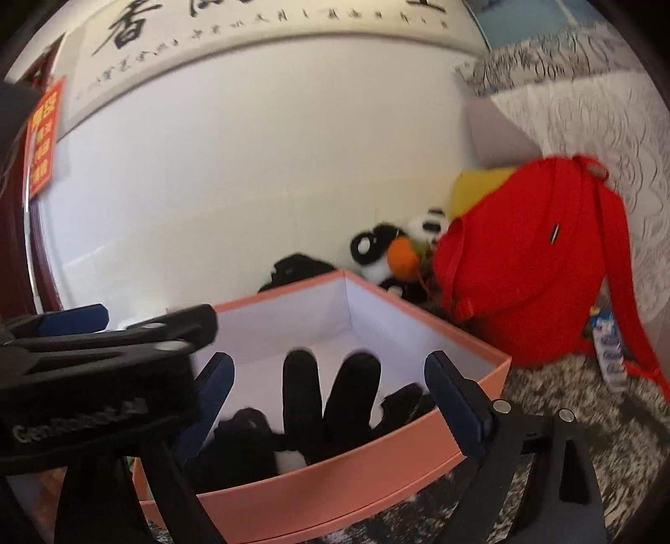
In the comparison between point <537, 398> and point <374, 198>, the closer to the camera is point <537, 398>.
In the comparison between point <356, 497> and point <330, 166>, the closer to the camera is point <356, 497>.
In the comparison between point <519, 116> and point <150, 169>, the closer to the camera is point <519, 116>.
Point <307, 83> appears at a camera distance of 56.9 cm.
